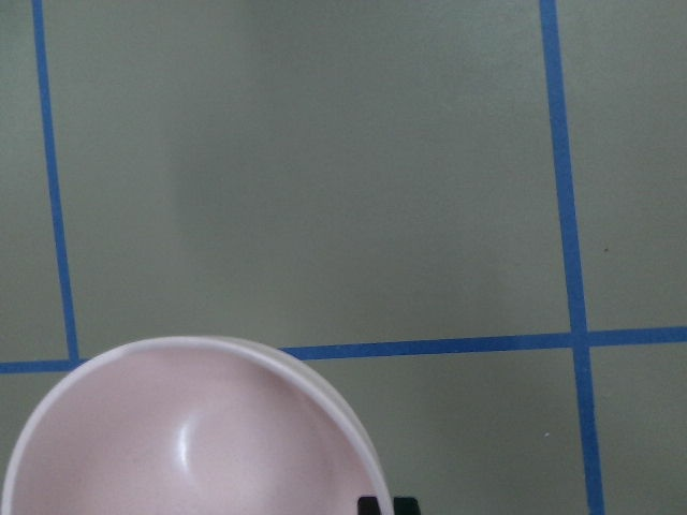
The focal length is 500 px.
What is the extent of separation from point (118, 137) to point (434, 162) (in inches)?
10.00

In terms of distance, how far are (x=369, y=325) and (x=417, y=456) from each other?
9.8 cm

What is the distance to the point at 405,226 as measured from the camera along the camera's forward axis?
349 millimetres

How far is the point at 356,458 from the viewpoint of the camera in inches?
7.43

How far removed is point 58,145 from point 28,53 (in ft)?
0.280

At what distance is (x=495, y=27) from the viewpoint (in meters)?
0.333

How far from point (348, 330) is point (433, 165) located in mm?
132

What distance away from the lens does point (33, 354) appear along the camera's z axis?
0.426m

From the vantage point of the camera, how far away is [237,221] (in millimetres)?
379

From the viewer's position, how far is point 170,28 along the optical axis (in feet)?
1.275

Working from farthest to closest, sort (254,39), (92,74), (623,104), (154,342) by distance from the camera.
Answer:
(92,74) > (254,39) > (623,104) > (154,342)

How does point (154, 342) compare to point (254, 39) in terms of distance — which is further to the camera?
point (254, 39)

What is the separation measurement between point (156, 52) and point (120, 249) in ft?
0.526

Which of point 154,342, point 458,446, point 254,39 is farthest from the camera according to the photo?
point 254,39

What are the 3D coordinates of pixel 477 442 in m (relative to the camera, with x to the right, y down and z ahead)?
(0.092, 0.129, 0.341)

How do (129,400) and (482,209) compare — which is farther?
(482,209)

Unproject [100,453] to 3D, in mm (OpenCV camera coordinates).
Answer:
(-92, 75, 187)

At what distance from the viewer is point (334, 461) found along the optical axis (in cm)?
19.4

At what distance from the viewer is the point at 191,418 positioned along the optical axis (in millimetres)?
200

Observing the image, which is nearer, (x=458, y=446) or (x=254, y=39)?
(x=458, y=446)

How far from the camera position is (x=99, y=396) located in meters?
0.183

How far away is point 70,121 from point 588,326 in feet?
1.404

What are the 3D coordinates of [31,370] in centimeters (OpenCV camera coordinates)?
(-27.0, 10.0, 42.7)
